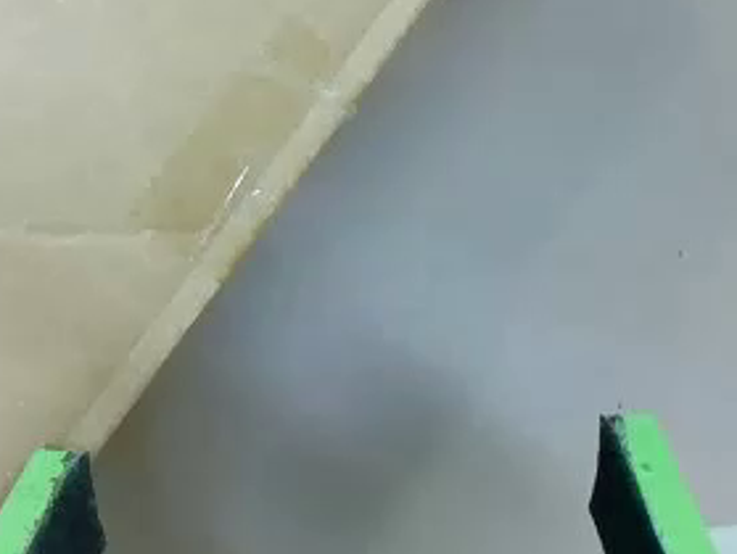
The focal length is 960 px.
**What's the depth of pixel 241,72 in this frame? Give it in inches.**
6.0

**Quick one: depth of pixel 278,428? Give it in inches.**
10.2

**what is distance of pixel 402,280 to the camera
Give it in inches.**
10.6

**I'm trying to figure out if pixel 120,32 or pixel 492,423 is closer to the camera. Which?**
pixel 120,32

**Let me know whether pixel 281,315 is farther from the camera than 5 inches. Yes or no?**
Yes.

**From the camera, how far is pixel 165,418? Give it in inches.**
10.0

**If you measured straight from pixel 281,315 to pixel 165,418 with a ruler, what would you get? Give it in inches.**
1.7

